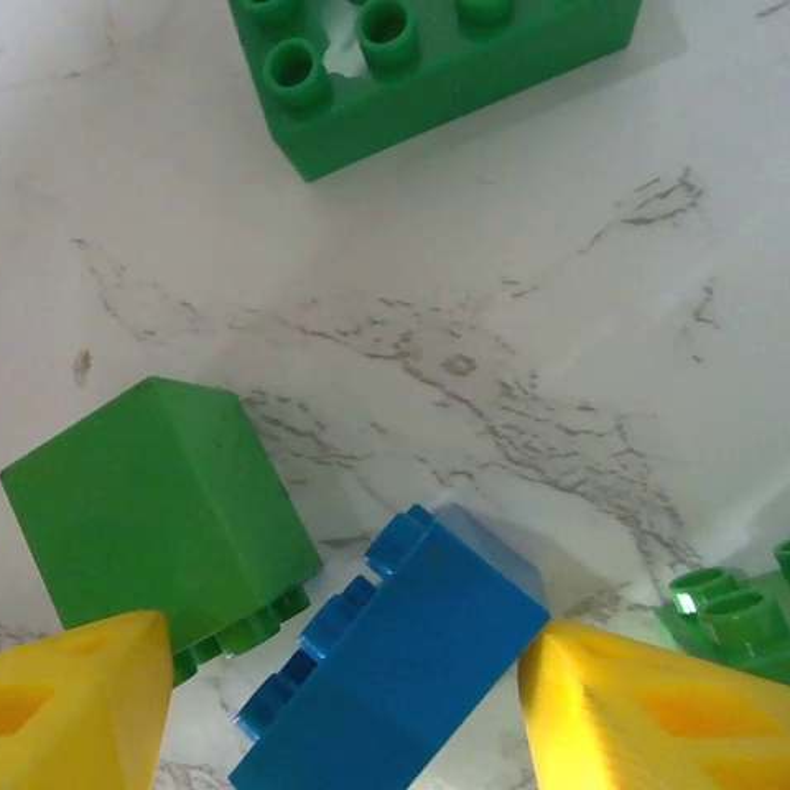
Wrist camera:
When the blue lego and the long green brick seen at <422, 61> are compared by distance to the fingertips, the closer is the blue lego.
